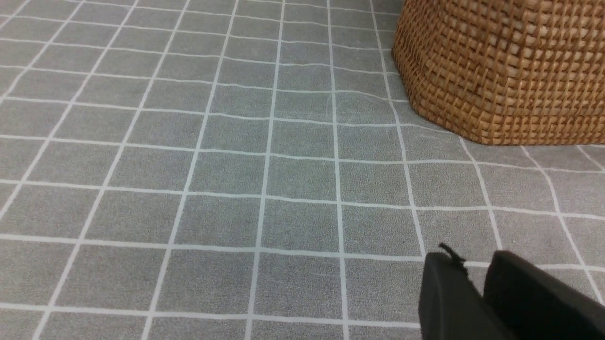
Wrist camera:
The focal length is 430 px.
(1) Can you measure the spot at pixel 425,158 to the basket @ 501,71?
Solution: Approx. 74 millimetres
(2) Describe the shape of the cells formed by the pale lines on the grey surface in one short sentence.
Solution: The pale lines form four-sided, roughly rectangular cells.
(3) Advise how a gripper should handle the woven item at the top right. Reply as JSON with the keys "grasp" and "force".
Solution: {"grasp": "pinch the rim or upper edge", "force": "gentle, to avoid crushing the weave"}
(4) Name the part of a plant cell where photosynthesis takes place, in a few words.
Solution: The chloroplast
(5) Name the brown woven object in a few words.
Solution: A wicker basket
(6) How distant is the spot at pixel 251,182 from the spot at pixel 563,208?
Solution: Approx. 202 millimetres
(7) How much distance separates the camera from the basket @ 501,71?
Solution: Approx. 281 millimetres
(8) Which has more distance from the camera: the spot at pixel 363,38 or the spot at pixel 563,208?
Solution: The spot at pixel 363,38
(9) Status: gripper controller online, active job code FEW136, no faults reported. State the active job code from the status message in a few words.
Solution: FEW136
